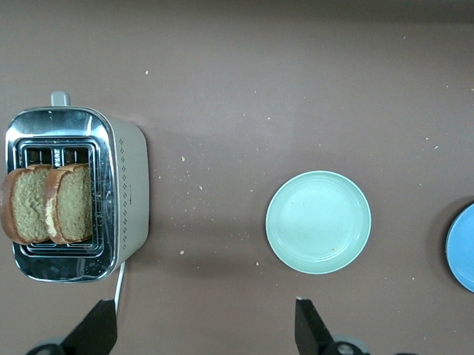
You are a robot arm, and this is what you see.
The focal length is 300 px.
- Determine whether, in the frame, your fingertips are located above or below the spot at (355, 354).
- above
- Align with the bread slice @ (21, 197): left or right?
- left
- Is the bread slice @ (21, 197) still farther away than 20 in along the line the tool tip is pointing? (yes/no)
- no
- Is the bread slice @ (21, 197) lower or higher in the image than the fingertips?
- higher
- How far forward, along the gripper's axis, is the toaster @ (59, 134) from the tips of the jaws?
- about 10.0 in
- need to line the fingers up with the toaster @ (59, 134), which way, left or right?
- left
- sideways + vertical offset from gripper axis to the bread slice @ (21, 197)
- left: 10.0 in, up: 1.4 in
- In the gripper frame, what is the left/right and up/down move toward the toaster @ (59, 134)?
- left: 8.5 in, up: 4.6 in
